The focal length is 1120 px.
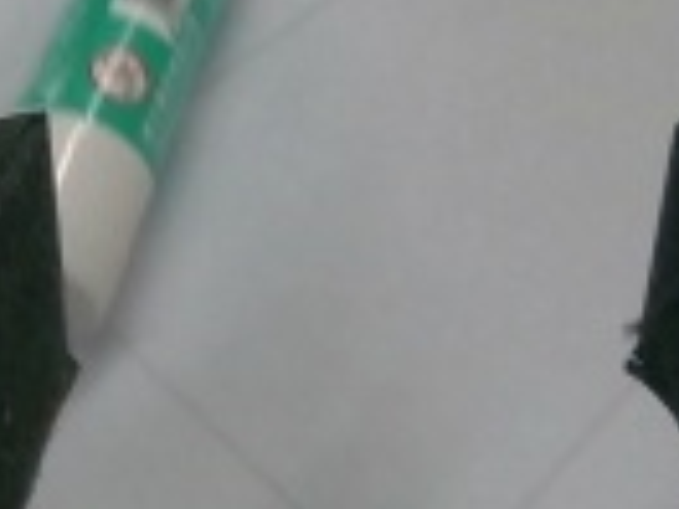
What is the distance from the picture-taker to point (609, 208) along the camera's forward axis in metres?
0.204

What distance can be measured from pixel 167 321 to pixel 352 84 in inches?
2.41

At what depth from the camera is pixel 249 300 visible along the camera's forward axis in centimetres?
18.4

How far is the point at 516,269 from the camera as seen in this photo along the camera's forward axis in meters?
0.195

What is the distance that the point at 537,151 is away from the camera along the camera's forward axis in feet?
0.687

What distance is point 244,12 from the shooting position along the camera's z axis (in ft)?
0.713

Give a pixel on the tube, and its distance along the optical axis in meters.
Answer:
(141, 53), 0.178 meters

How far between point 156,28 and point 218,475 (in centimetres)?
7.3

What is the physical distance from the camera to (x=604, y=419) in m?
0.181

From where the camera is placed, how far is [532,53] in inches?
8.74

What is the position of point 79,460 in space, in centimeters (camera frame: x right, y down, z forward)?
(-3.9, 3.1, 16.6)

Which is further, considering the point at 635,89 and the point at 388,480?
the point at 635,89

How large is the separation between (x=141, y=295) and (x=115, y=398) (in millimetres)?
19

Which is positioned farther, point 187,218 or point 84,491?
point 187,218

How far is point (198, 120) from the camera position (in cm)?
20.3

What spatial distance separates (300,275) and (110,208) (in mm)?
37

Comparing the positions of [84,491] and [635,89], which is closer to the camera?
[84,491]

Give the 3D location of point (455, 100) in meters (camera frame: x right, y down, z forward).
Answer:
(0.021, -0.029, 0.213)
